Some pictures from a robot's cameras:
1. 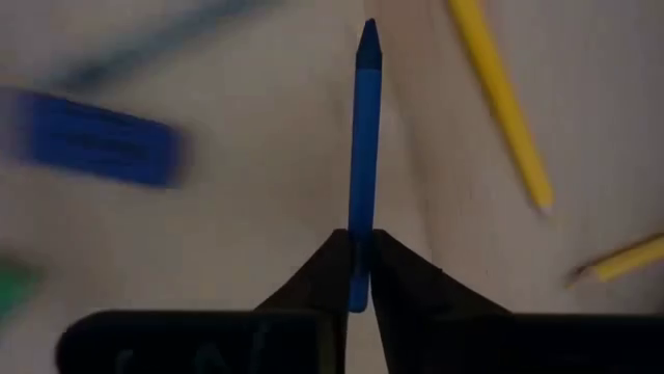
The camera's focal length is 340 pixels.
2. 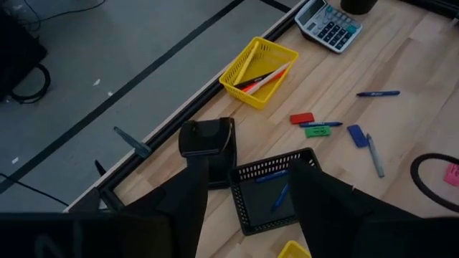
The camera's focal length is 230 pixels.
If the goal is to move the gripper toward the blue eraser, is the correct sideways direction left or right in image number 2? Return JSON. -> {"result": "right"}
